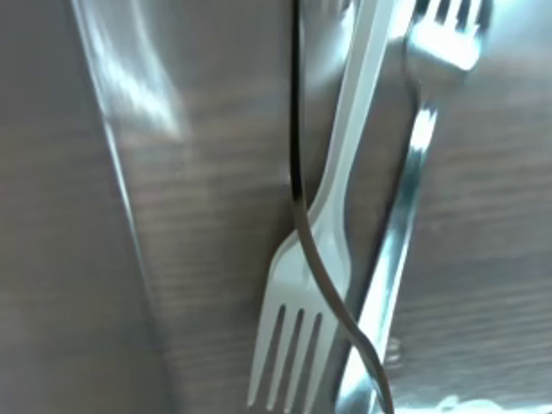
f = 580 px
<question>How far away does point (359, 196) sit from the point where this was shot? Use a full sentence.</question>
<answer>Seen from the camera, point (359, 196) lies at a depth of 19.7 cm.</answer>
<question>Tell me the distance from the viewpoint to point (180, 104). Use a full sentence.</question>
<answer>Point (180, 104) sits 20.2 cm from the camera.</answer>
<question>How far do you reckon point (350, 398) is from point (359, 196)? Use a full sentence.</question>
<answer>Point (359, 196) lies at a distance from point (350, 398) of about 7.6 cm.</answer>
